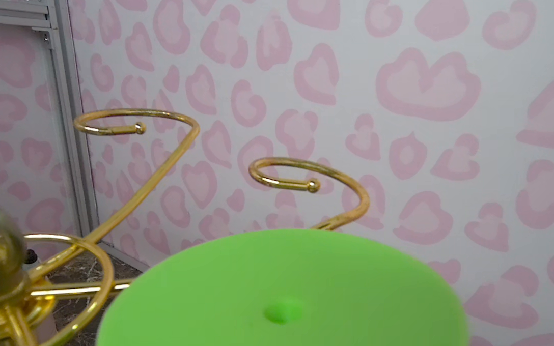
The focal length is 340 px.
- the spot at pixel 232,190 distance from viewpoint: 53 centimetres.
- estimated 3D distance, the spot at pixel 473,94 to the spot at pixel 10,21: 64 centimetres.
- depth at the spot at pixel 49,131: 65 centimetres.
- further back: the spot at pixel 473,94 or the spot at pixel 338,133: The spot at pixel 338,133.
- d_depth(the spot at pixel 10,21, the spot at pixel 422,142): 17 centimetres.
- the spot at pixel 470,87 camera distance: 35 centimetres.
